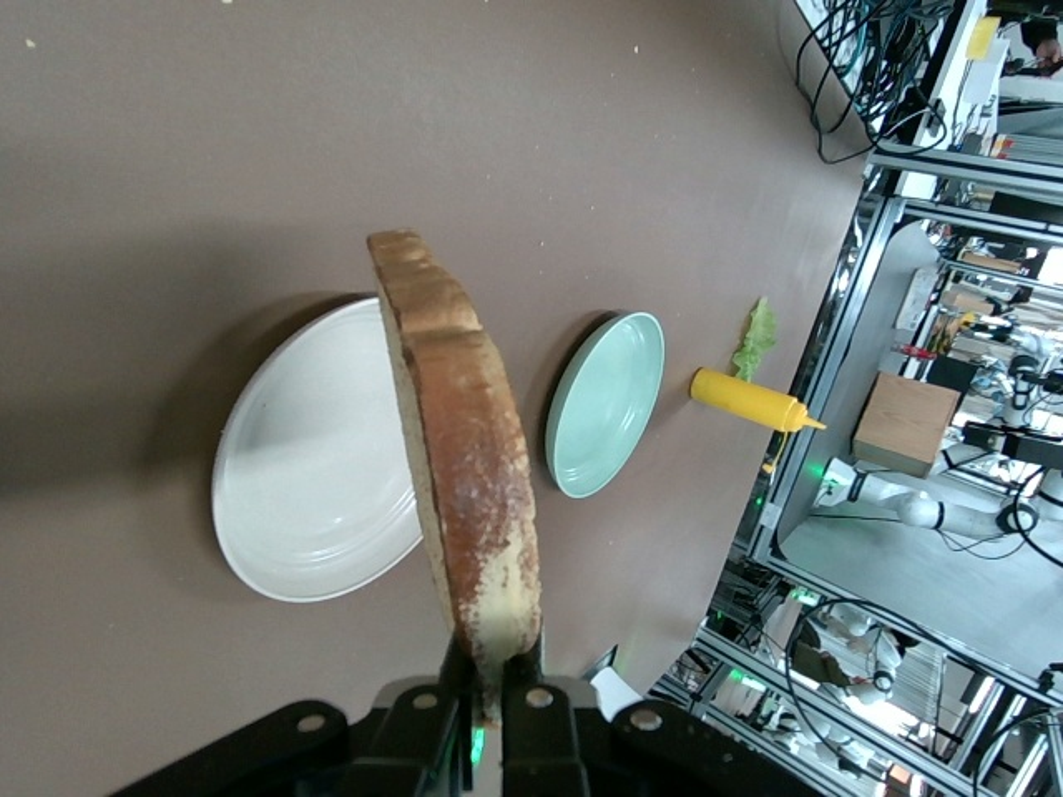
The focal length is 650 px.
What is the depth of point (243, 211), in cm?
30.6
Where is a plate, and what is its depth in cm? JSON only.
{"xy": [603, 402], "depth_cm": 68.7}
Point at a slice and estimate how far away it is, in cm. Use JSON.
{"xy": [467, 449], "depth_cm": 11.5}
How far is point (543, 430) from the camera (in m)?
0.619
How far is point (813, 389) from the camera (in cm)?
201.7
